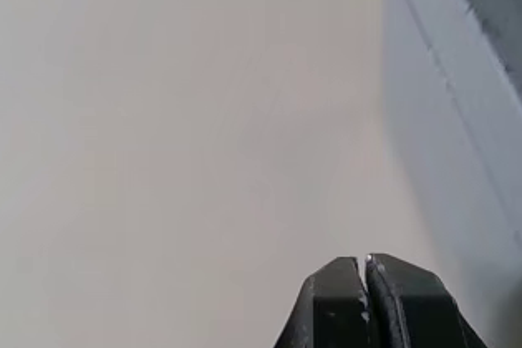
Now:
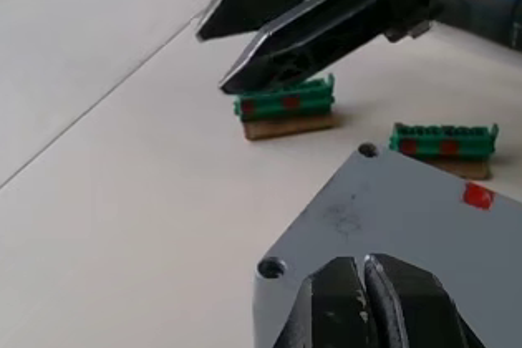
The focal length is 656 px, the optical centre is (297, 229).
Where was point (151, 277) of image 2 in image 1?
[149, 103]
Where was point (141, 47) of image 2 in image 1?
out of view
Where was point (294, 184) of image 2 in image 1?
out of view
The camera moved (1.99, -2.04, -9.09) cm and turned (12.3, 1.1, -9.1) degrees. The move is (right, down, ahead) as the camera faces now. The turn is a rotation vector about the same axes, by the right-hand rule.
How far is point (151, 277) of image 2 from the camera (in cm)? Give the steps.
Match in image 1: (149, 103)
Lens distortion: small
With the camera's turn undone = (149, 103) rotated by (-12.3, -1.1, 9.1) degrees = (149, 222)
Disparity in y = 222 - 277 = -55 px
Pixels from centre = 222 - 229 = -7 px
Depth = (focal length * move down - pixels from centre * move ahead) / disparity = (656 * (-2.04) - (-7) * (-9.09)) / (-55) = (-1338.24 - 63.63) / (-55) = -1401.87 / (-55) = 25.5 cm
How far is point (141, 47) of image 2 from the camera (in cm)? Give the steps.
Match in image 1: out of view, so can't triangulate
Depth by eye: about 35.5 cm
